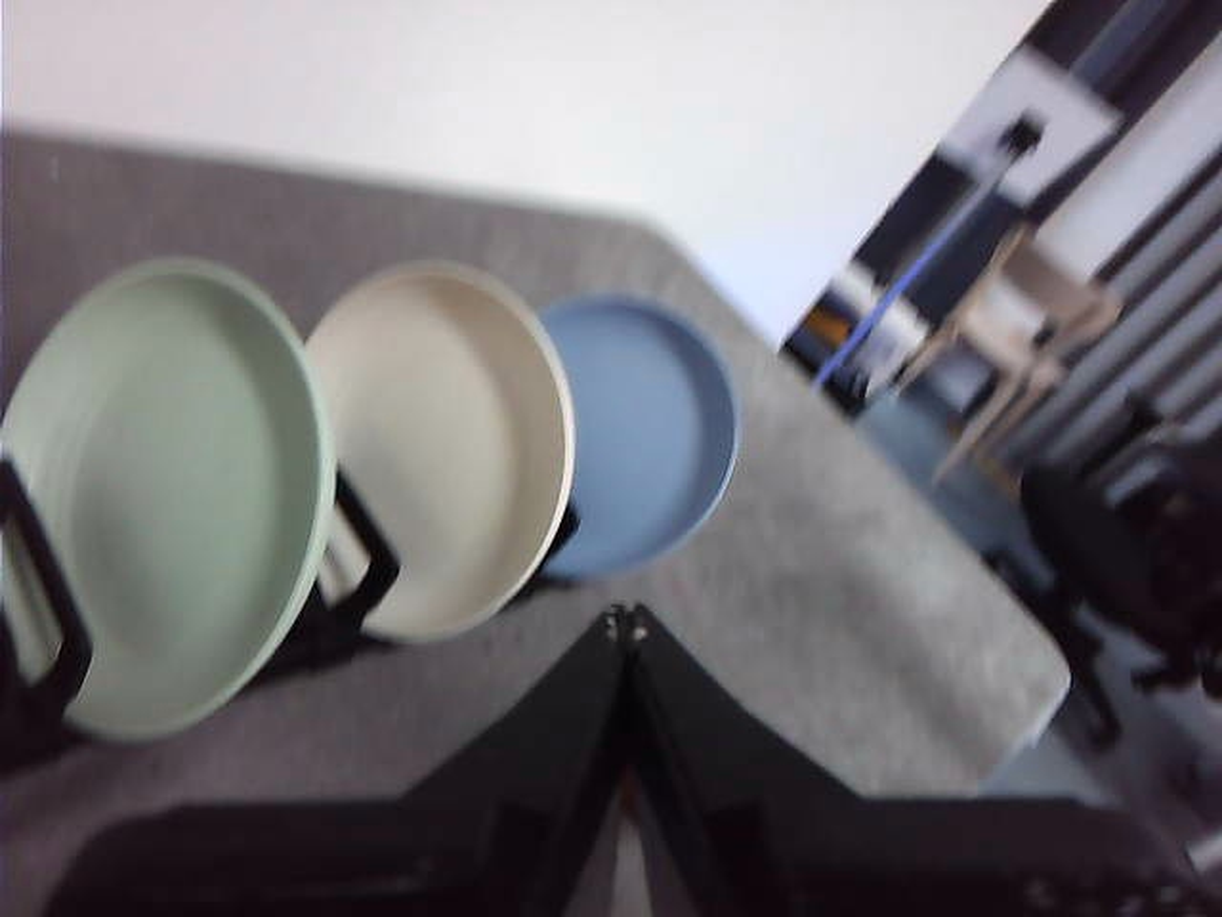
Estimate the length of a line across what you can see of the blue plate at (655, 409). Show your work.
Real size: about 18.2 cm
Edge pixels: (640, 300), (642, 562)
Size in pixels = sqrt((642 - 640)^2 + (562 - 300)^2) = 262 px
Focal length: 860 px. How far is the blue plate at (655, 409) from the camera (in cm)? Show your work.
Depth = focal length * real size / size in pixels = 860 * 18.2 / 262 = 59.7 cm
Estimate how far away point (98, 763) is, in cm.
38.4
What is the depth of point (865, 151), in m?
1.42
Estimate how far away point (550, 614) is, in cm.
57.7
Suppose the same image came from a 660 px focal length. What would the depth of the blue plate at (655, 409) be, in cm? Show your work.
Depth = focal length * real size / size in pixels = 660 * 18.2 / 262 = 45.8 cm
